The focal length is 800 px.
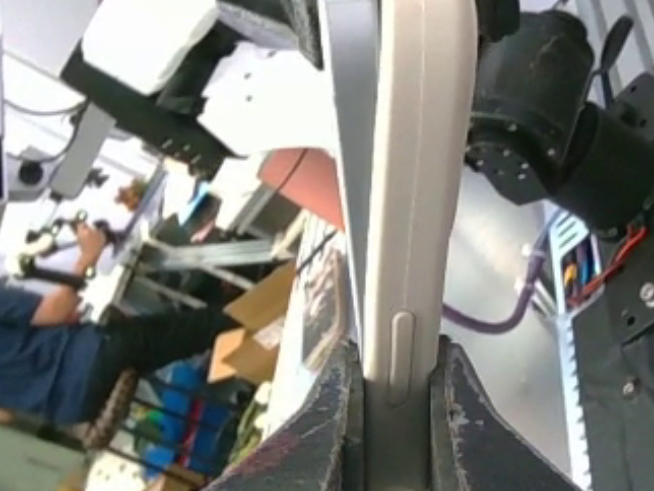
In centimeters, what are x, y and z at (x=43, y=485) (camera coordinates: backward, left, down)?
(-482.5, 163.2, 140.1)

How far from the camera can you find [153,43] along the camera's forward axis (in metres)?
0.489

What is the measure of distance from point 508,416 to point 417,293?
0.408 m

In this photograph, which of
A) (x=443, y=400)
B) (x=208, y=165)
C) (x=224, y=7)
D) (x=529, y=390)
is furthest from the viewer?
(x=208, y=165)

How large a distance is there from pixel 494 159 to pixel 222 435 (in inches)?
117.94

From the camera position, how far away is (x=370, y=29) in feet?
0.358

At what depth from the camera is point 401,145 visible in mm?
103

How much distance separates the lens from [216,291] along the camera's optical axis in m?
3.225

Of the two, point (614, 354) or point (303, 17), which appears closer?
point (303, 17)

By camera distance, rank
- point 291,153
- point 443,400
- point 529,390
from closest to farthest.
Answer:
point 443,400 → point 529,390 → point 291,153

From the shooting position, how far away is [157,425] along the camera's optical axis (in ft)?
10.628

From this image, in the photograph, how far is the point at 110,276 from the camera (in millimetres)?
2955

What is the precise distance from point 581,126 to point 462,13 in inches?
13.94

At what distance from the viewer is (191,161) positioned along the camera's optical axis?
1.918 feet

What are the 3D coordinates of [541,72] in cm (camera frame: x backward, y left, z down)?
(-40.0, -11.0, -8.9)

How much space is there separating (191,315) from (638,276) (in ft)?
8.900

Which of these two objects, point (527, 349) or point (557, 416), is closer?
point (557, 416)

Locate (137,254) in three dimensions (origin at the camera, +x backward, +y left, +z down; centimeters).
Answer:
(-309.4, 70.2, 3.5)

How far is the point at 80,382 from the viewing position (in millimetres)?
2807

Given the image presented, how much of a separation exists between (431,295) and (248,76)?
0.437 metres

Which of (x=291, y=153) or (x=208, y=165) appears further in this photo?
(x=291, y=153)

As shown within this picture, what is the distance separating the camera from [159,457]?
3218 mm
